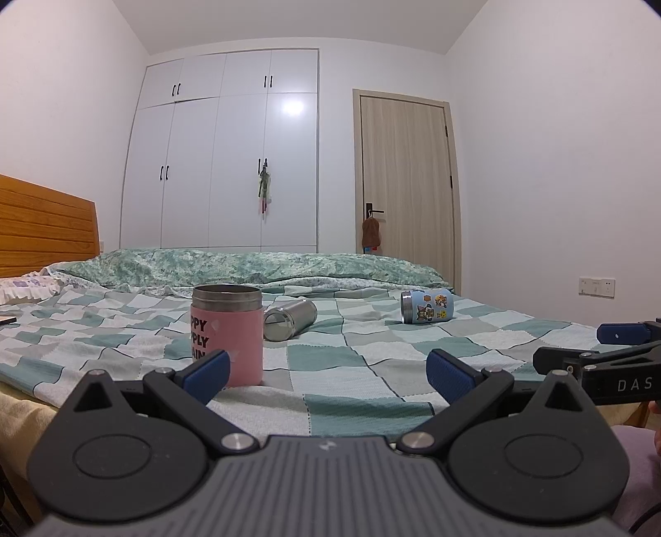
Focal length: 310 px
> Please report the distance between the lens and the checked bedspread @ (x=330, y=355). (Unit: m) Just the number.
0.44
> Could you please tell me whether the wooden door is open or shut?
It is shut.
> Depth ordering question: the plain steel cup @ (x=290, y=319) in front of the pink cup @ (x=227, y=335) relative to the camera?
No
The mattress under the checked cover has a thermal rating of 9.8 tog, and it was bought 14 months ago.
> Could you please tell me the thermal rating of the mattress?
The mattress has a thermal rating of 9.8 tog.
> What's the length of the vector from the checked bedspread @ (x=330, y=355) to pixel (x=457, y=467), in m? Just the number.
0.40
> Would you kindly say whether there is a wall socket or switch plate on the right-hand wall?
Yes, there is.
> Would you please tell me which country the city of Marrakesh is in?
Marrakesh is in Morocco.
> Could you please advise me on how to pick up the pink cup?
Please grip it gently around the middle of its sides and keep it upright as you lift it.
